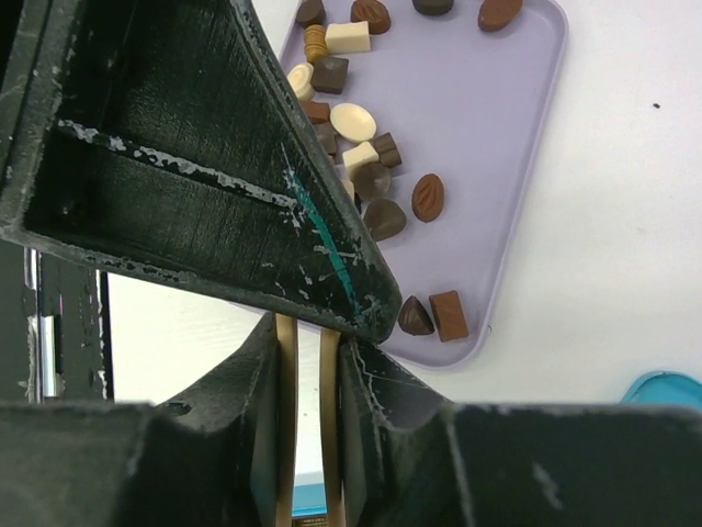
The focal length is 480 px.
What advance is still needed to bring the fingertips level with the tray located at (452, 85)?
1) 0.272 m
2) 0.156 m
1) 0.272 m
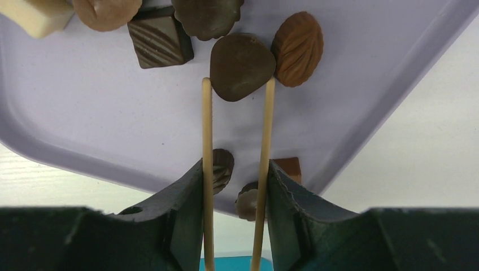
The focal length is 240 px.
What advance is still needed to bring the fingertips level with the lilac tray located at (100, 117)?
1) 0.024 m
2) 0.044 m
1) 0.024 m
